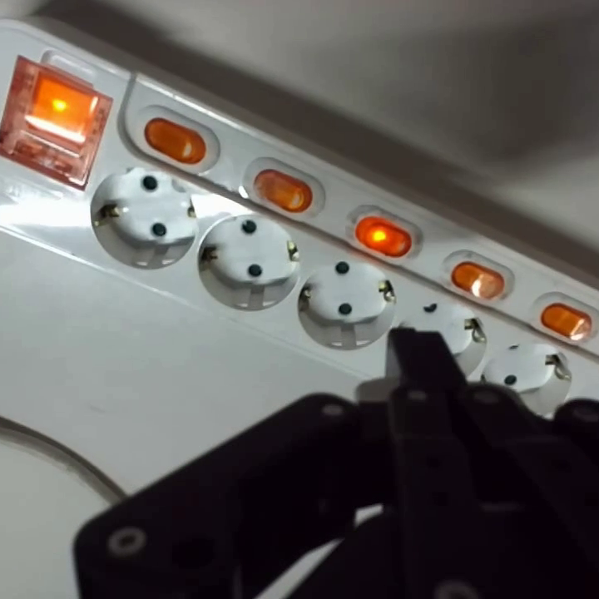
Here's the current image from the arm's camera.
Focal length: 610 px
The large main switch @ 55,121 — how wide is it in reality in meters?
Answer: About 0.033 metres.
